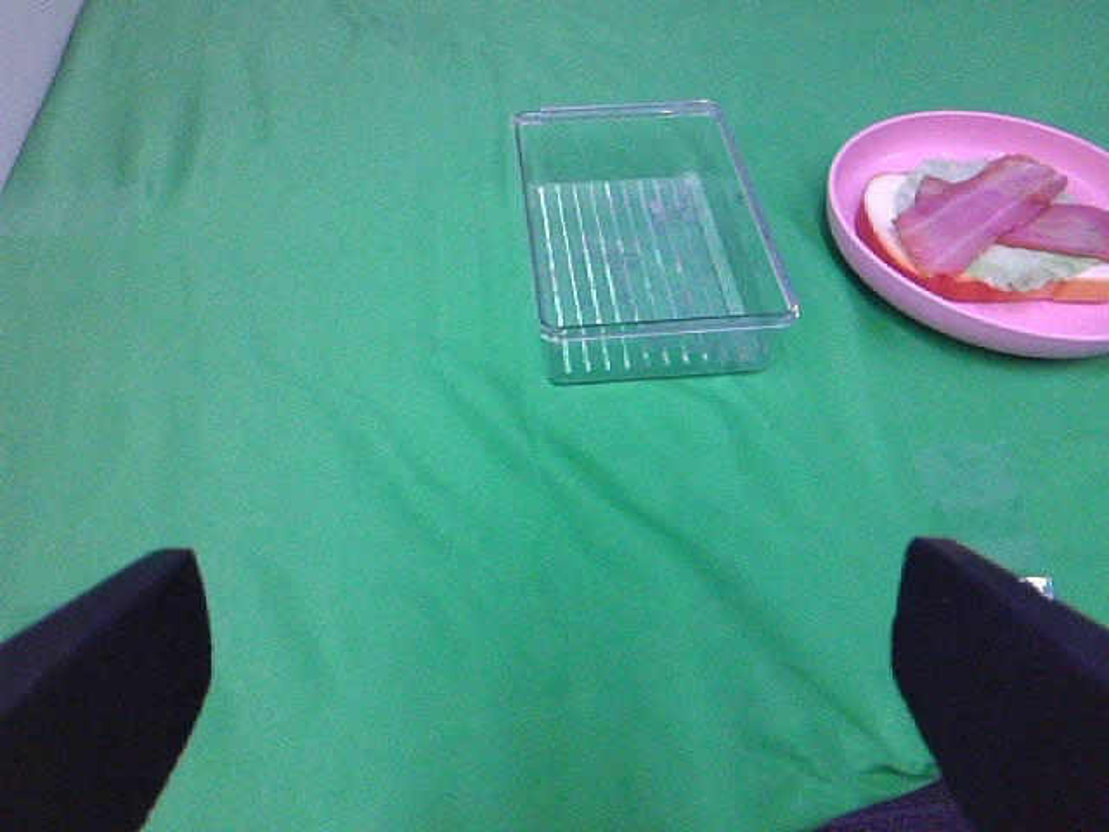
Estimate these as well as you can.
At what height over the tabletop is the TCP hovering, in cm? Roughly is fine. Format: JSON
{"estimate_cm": 24}
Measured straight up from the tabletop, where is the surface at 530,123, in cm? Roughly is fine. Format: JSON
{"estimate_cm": 4}
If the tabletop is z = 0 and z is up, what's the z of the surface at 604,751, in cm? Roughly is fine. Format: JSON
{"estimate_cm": 0}
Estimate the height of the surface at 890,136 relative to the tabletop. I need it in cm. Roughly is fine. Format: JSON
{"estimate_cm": 2}
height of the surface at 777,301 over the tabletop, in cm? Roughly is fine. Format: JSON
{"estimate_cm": 4}
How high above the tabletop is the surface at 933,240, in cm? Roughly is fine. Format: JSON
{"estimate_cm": 3}
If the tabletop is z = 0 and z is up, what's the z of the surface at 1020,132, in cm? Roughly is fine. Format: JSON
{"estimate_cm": 3}
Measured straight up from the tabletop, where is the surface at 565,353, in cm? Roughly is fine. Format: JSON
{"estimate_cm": 2}
